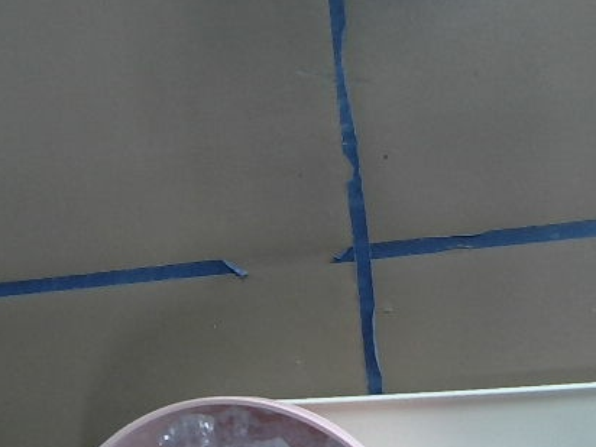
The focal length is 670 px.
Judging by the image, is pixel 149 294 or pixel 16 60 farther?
pixel 16 60

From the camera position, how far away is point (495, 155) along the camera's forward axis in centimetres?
40.7

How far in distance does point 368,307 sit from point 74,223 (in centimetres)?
20.8

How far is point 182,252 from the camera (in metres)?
0.442

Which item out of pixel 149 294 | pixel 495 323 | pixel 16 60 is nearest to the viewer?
pixel 495 323

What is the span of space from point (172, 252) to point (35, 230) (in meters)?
0.102

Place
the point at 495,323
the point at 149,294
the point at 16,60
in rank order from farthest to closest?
the point at 16,60 > the point at 149,294 > the point at 495,323

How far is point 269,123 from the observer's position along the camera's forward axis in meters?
0.435

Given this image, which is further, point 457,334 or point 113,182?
point 113,182

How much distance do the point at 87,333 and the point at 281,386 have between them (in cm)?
13.8

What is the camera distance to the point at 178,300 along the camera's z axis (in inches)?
17.37

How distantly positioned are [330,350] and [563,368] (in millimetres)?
138

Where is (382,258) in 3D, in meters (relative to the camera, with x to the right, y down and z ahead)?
(0.053, 0.022, 0.417)

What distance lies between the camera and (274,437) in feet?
1.190

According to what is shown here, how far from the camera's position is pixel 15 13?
47.6 cm

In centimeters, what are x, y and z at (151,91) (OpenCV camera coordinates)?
(-9.9, -8.9, 45.3)

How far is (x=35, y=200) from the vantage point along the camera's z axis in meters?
0.466

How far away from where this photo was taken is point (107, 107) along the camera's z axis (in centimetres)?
45.8

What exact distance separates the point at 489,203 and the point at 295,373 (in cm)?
16.0

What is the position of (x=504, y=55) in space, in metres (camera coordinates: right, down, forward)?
(0.126, -0.102, 0.409)

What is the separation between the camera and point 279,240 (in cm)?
43.0

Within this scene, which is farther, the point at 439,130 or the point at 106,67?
the point at 106,67

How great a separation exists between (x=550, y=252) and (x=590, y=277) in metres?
0.027
